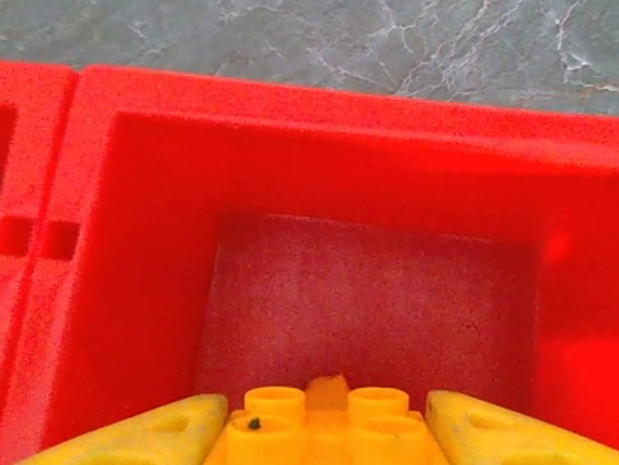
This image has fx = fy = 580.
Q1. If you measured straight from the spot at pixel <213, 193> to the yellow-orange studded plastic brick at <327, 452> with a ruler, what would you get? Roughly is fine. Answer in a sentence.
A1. The vector from the spot at pixel <213, 193> to the yellow-orange studded plastic brick at <327, 452> has a length of 4 inches.

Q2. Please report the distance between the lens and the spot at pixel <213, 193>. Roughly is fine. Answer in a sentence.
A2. Measured from the camera, the spot at pixel <213, 193> is 6 inches away.

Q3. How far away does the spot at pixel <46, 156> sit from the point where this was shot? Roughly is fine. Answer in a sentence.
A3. Seen from the camera, the spot at pixel <46, 156> lies at a depth of 4 inches.

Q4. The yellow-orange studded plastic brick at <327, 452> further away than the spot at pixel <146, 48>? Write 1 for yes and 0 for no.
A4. 0

